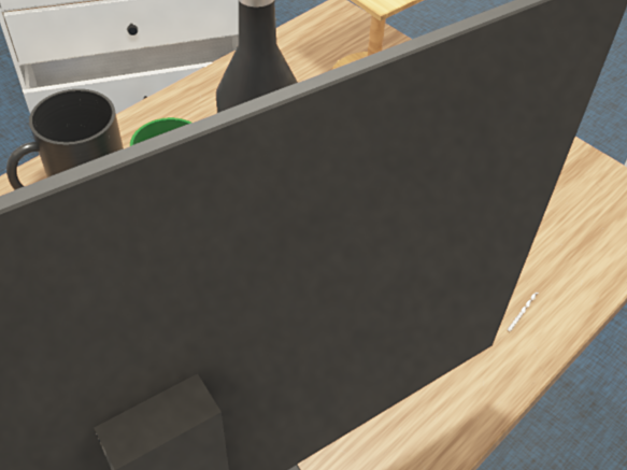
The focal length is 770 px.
If you measured straight from the surface at (170, 436) to the surface at (356, 53) with a ruler, what would you get in centimetres? Round it. Write numbers in words.
seventy-three centimetres

Is the surface at (170, 436) less than 90 centimetres away from where the picture was taken? True or false?
true

Camera distance of the surface at (492, 329) in centimetres? Round it. Write numbers in words.
sixty centimetres

Please report the distance between the lens and the surface at (356, 53). Use centimetres. Round it. Write numbers in words.
one hundred centimetres

What depth does the camera see the surface at (409, 372) at in centimetres? Round it. Write numbers in words.
fifty-six centimetres

Pick the nearer of the surface at (182, 105) and the surface at (418, 359).
the surface at (418, 359)

The surface at (492, 329) and the surface at (409, 372): distance in centimetres? Round it. Write numbers in words.
nine centimetres

